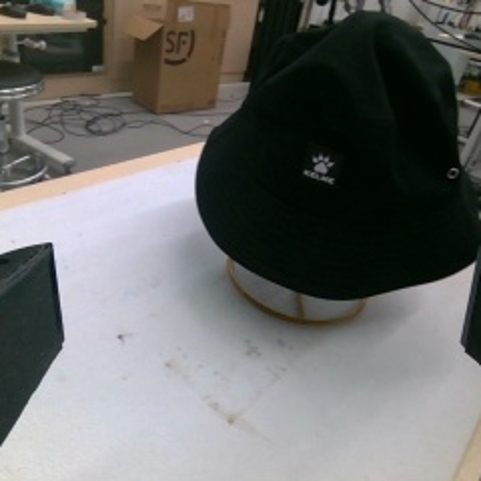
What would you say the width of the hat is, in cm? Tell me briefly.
Probably around 22 cm.

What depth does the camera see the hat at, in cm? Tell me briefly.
About 34 cm.

